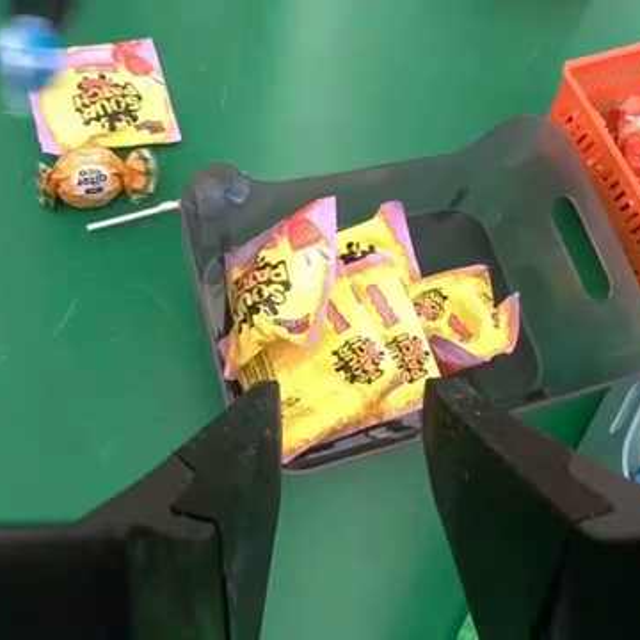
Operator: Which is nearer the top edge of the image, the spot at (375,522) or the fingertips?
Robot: The fingertips are nearer the top of the image than the spot at (375,522).
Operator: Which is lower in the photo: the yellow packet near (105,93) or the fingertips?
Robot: In the photo, the fingertips appear lower than the yellow packet near (105,93).
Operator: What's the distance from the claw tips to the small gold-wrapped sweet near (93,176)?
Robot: Looks like 251 millimetres.
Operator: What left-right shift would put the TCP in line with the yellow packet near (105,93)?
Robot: It's 122 millimetres left.
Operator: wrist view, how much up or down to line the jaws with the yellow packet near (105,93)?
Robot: Shift 60 millimetres up to line up.
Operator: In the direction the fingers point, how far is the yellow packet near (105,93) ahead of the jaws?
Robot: About 270 millimetres, forward only.
